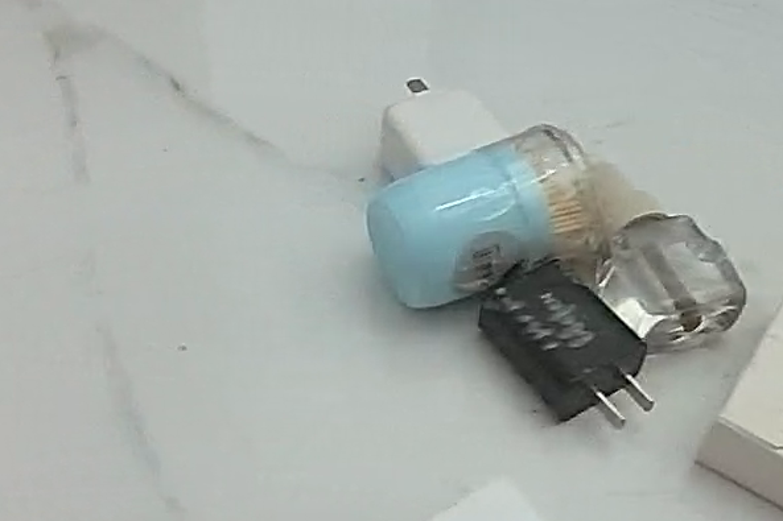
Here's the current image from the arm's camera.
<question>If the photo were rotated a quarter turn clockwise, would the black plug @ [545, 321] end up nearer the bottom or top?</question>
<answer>Bottom.</answer>
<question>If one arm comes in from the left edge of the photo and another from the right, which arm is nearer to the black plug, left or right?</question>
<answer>Right.</answer>
